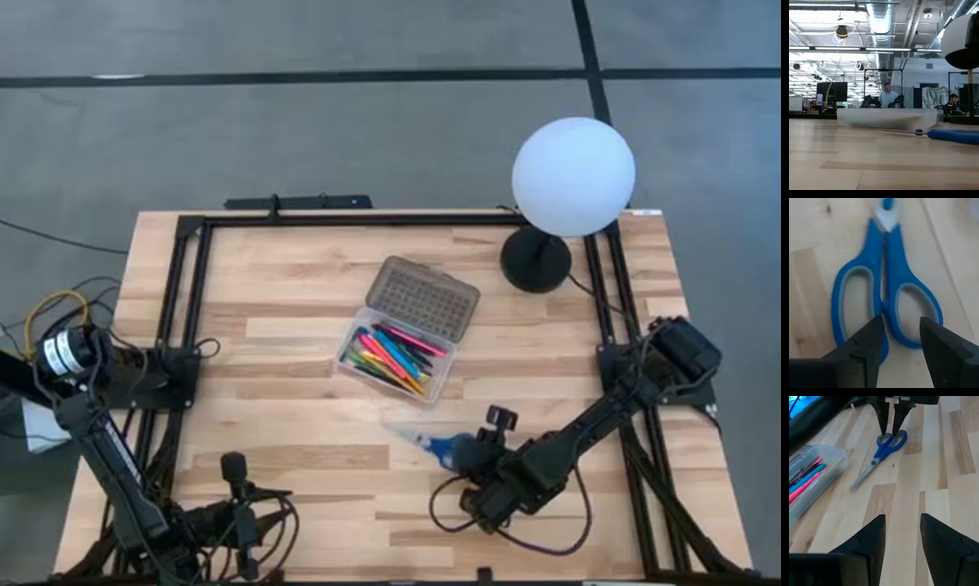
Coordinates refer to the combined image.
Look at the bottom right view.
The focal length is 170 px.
Q: How far the fingers are from the scissors located at x=895, y=439, in inches?
A: 12.5 inches
